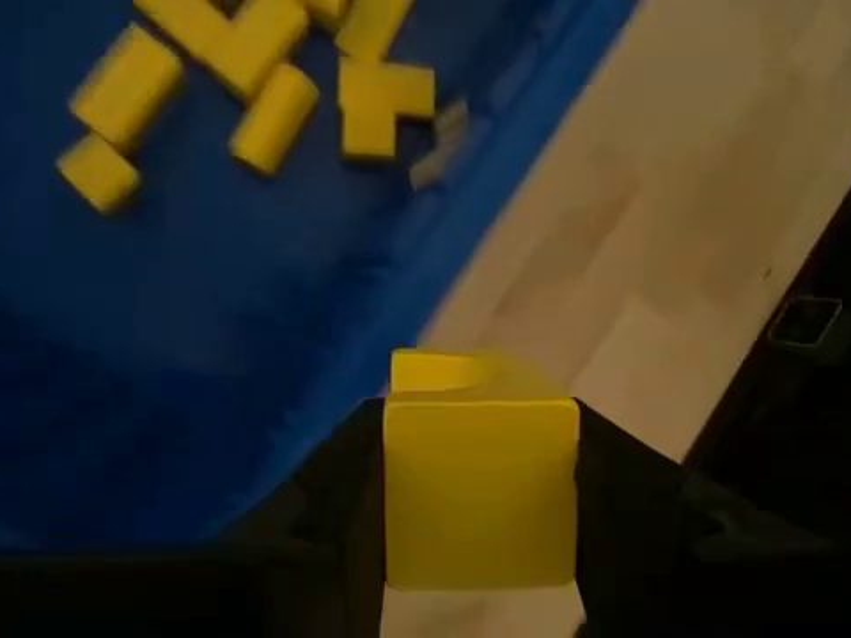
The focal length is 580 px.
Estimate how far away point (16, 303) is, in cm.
33.3
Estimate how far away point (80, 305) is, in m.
0.343
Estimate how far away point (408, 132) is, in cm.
38.2
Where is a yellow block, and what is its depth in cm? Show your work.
Position in the image: (272, 123)
Opposite edges: (248, 162), (302, 72)
Size in pixels = sqrt((302 - 248)**2 + (162 - 72)**2) = 105 px
Actual size ~ 6.3 cm
Depth = focal length * actual size / size in pixels = 580 * 6.3 / 105 = 34.8 cm
